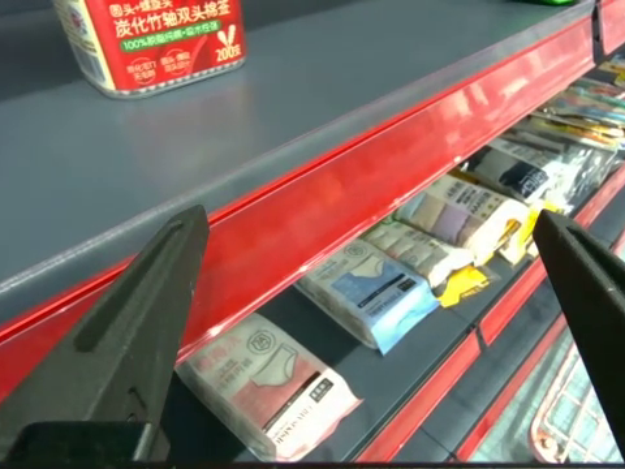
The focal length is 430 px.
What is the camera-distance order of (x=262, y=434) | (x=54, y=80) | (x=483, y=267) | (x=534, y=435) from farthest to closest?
(x=534, y=435)
(x=483, y=267)
(x=262, y=434)
(x=54, y=80)

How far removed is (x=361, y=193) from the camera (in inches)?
7.96

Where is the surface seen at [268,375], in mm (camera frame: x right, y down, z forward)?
(-54, 178, 543)

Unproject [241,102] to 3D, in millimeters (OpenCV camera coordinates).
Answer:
(-35, -66, 219)

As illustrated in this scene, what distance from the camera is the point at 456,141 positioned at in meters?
0.244

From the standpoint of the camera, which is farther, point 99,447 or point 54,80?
point 54,80

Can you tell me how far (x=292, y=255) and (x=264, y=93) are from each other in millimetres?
94

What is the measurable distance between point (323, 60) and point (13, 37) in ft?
0.729

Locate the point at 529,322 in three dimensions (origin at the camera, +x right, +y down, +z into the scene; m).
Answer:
(0.553, 0.224, 1.054)

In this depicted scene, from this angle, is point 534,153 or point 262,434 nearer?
point 262,434

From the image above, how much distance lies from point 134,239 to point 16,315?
41 millimetres

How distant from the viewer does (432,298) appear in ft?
2.053

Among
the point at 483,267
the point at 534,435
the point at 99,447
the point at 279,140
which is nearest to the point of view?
the point at 99,447

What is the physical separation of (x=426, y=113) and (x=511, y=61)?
93 mm

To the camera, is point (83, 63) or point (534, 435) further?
point (534, 435)

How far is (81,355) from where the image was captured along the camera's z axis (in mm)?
80

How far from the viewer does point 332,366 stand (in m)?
0.589

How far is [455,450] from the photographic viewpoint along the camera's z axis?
866 millimetres

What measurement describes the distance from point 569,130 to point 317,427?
0.857 metres

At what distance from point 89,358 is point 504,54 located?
11.03 inches

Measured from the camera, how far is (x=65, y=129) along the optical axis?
8.17 inches

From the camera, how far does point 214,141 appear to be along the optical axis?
19.0 centimetres

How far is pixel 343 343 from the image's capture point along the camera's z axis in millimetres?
613
